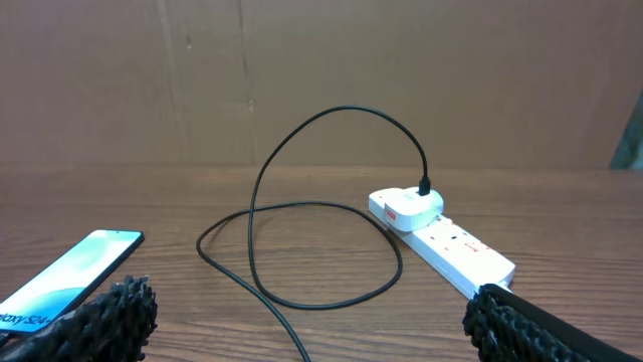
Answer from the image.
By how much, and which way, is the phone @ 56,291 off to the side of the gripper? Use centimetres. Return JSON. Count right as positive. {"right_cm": -27.6}
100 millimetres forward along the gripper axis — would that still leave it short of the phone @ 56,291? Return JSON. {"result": true}
